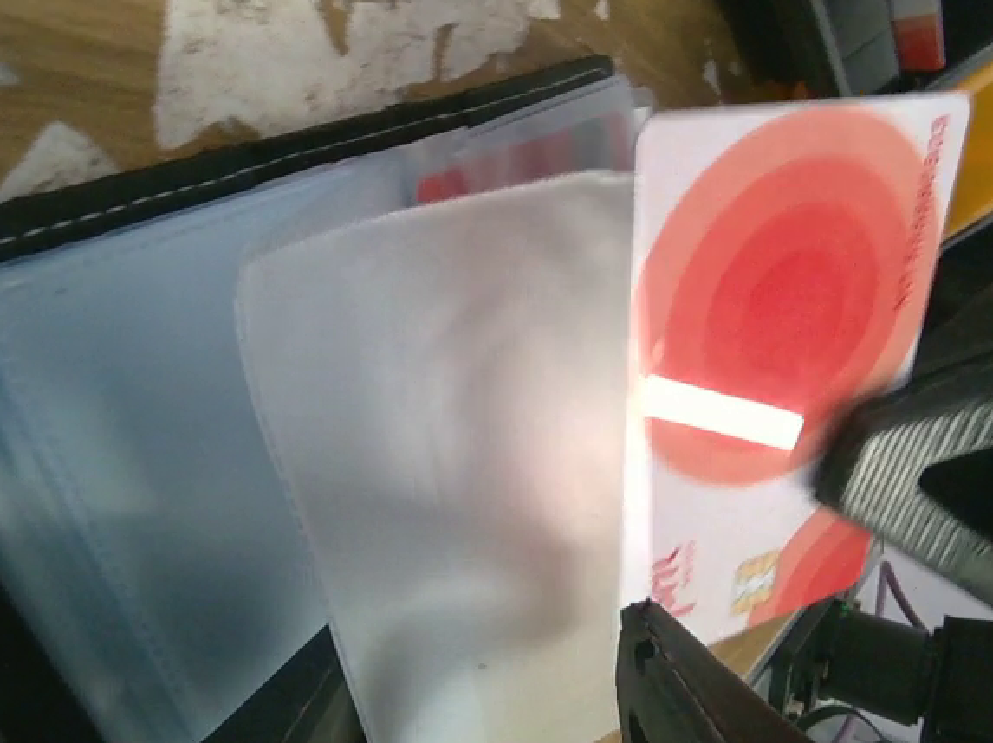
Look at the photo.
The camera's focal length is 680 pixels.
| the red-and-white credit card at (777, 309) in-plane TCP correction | Right by 1.5 inches and up by 1.7 inches |
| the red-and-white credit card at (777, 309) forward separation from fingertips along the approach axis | 0.7 inches |
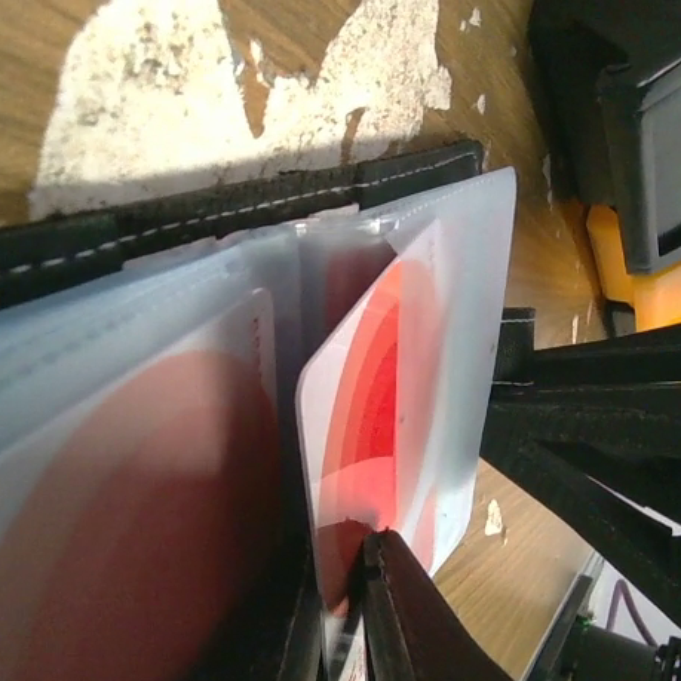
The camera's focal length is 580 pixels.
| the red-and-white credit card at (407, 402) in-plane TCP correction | Right by 0.4 inches and up by 0.9 inches |
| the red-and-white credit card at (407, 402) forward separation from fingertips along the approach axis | 0.6 inches |
